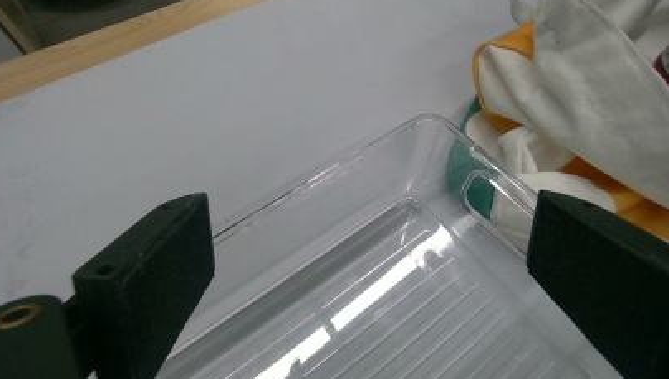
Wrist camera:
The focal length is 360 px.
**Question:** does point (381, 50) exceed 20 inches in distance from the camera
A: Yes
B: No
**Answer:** B

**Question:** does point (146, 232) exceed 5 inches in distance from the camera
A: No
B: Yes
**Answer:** A

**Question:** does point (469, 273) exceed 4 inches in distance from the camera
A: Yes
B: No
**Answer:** A

